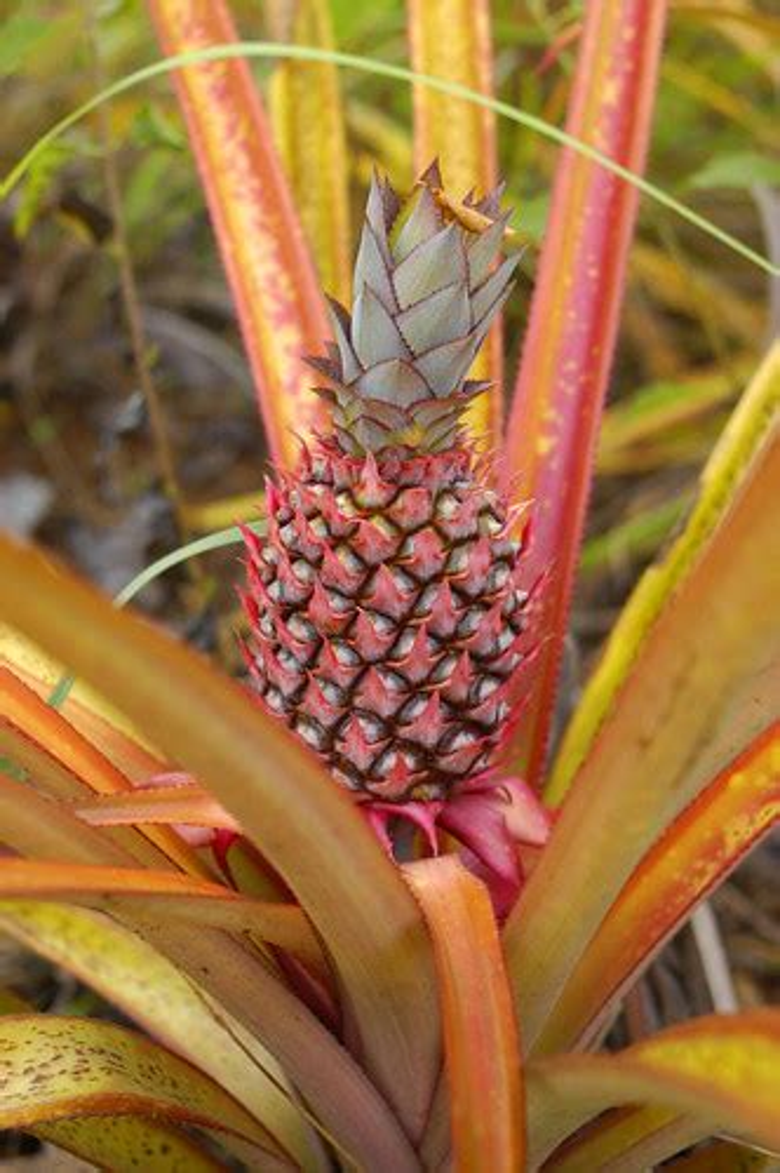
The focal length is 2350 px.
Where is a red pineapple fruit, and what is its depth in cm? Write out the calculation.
Location: (400, 548)
Edges: (386, 182), (386, 838)
Span in pixels = 838 - 182 = 656 px
True span ~ 22.9 cm
Depth = focal length * true span / span in pixels = 2350 * 22.9 / 656 = 82.0 cm
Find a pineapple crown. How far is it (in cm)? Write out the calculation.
Location: (414, 318)
Edges: (377, 452), (438, 168)
Span in pixels = sqrt((438 - 377)**2 + (452 - 168)**2) = 290 px
True span ~ 9.6 cm
Depth = focal length * true span / span in pixels = 2350 * 9.6 / 290 = 77.8 cm
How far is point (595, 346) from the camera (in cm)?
98.3
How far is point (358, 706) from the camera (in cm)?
83.2
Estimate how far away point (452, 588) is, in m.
0.823
